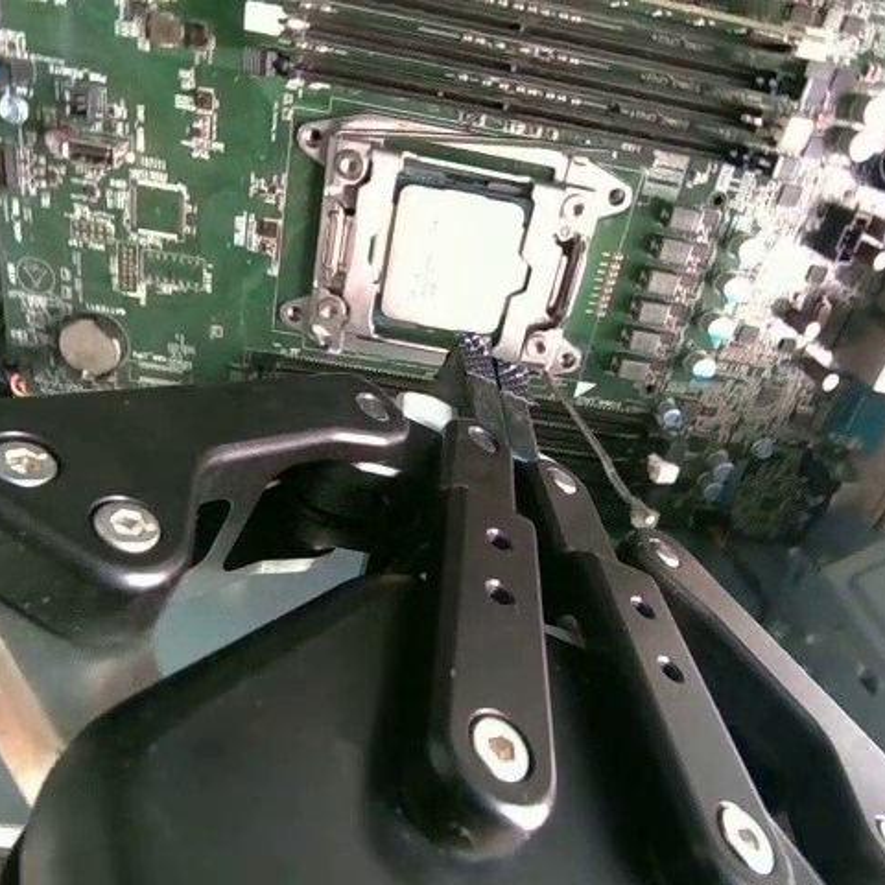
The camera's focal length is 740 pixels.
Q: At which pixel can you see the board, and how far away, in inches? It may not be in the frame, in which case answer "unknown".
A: x=168, y=222, 9.0 inches
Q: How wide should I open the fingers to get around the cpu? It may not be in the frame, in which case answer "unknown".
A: 1.7 inches
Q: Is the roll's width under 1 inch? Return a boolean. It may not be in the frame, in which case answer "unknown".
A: unknown
